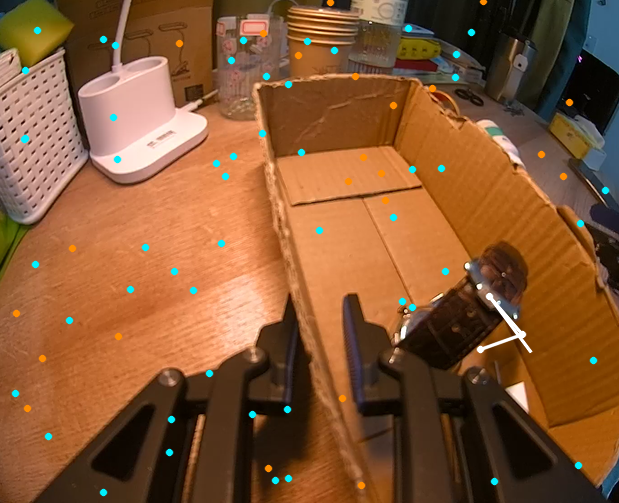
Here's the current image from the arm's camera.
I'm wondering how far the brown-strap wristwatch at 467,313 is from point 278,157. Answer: approx 17.6 cm
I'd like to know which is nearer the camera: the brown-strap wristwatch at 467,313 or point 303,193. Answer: Closer: the brown-strap wristwatch at 467,313
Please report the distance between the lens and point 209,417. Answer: Estimated at 5.5 cm.
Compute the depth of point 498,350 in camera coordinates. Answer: Point 498,350 sits about 12.4 cm away.
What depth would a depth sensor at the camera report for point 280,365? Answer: 7.8 cm or so.
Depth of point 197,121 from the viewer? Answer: Its depth is about 22.0 cm.
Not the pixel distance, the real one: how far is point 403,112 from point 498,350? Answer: About 19.0 cm apart.
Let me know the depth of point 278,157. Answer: Depth: 20.7 cm.
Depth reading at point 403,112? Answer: Maybe 19.9 cm.
